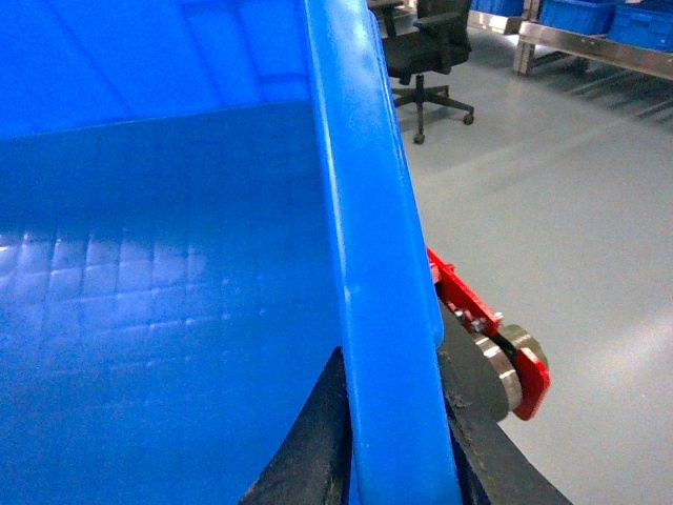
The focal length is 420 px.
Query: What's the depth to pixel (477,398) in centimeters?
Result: 39.4 cm, roughly.
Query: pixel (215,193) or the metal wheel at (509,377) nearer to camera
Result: Pixel (215,193).
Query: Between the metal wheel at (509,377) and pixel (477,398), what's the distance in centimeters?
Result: They're about 6.7 cm apart.
